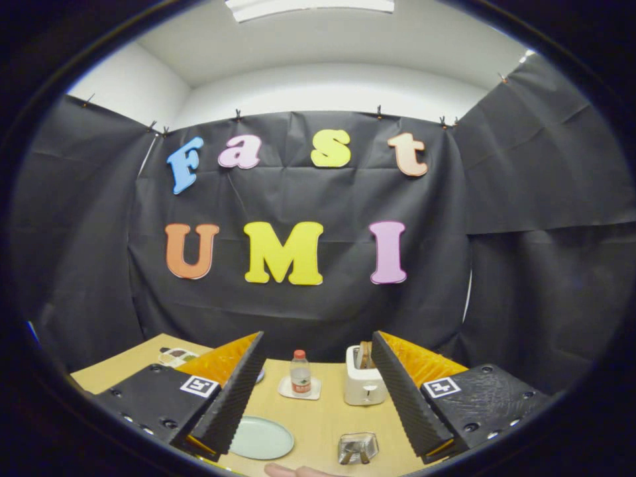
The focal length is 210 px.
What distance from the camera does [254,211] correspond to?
93.2 cm

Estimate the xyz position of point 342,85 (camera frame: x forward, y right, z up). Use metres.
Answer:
(1.018, 0.150, 1.144)

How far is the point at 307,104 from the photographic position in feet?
3.303

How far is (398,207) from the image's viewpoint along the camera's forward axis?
900 mm

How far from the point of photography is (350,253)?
2.941ft

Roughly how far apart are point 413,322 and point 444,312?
162 mm

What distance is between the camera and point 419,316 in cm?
82.8

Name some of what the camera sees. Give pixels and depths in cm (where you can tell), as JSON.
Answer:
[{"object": "wire cutlery holder", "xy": [358, 448]}, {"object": "small bottle", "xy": [300, 371], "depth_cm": 47.1}, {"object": "toaster", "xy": [363, 384], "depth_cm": 40.8}, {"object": "wooden table", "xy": [324, 417]}, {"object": "pale plate", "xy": [262, 438]}]

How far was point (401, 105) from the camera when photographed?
0.972 m

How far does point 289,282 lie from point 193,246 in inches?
20.51

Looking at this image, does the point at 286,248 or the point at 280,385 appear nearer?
the point at 280,385

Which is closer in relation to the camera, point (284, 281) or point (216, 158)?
point (284, 281)

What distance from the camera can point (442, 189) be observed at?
869mm

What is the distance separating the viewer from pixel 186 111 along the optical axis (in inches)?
42.53

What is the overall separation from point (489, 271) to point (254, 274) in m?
1.013

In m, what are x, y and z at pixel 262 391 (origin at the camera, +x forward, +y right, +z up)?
(0.509, -0.190, -0.580)

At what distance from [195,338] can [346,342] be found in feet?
2.511

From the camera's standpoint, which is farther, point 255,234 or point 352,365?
point 255,234
